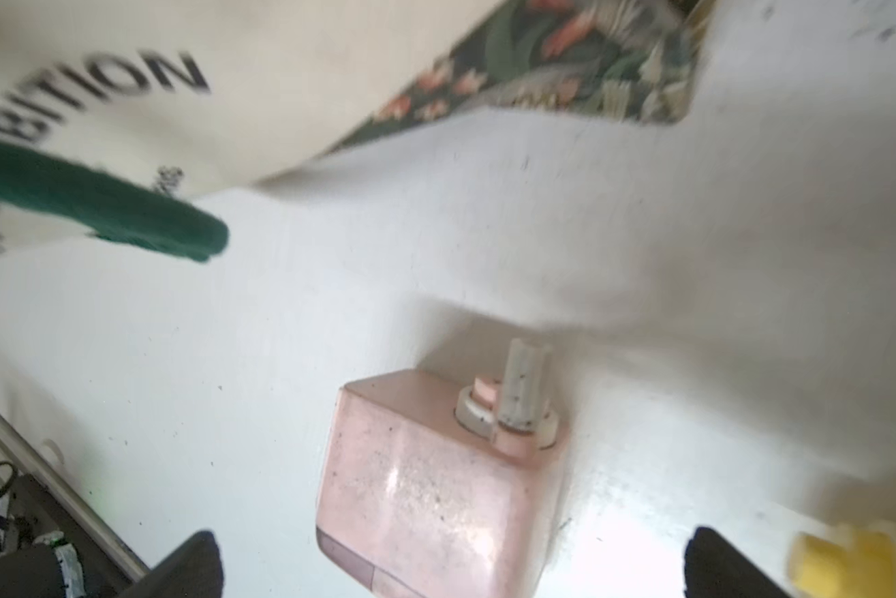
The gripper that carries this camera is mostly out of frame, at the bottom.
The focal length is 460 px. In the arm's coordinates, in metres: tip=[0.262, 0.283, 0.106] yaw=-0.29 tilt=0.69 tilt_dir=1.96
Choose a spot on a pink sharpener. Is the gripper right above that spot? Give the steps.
Pink sharpener: at (439, 489)
Going straight down, the gripper lands at: (503, 501)
Offset right in the picture ~ -0.019 m
Offset up in the picture ~ 0.001 m
Picture right, in the arm's axes = (cos(yaw), sin(yaw)) = (cos(-0.29), sin(-0.29)) = (0.958, -0.286)
Picture up, in the arm's axes = (-sin(yaw), cos(yaw)) = (0.286, 0.958)
Move = offset right * picture right + offset up * picture up = -0.019 * (0.958, -0.286) + 0.001 * (0.286, 0.958) = (-0.018, 0.006) m
Goal = tip + move = (0.262, 0.283) + (-0.018, 0.006) = (0.244, 0.289) m
Length of the move = sqrt((-0.018)**2 + 0.006**2) = 0.019 m
Lined up (within 0.02 m)? 0.019 < 0.02, so yes
